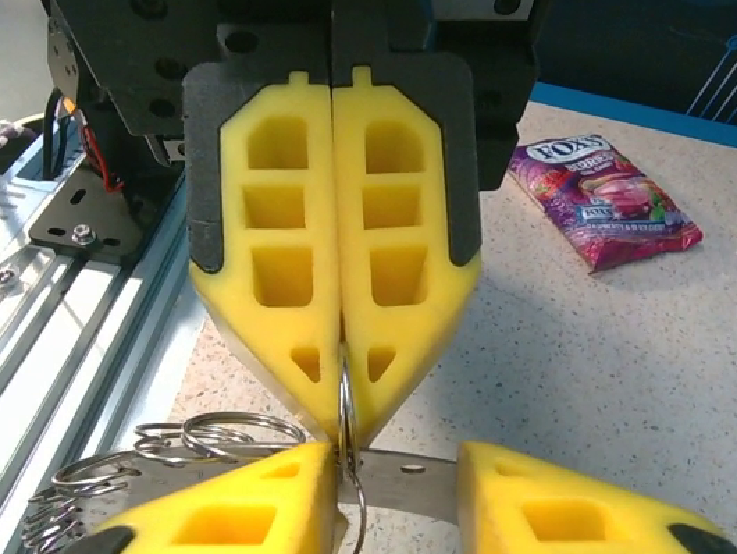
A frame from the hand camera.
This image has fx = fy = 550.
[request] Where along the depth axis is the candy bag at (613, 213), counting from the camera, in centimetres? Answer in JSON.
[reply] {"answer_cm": 45.0}
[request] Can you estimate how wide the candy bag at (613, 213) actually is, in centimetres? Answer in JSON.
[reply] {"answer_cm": 14.3}
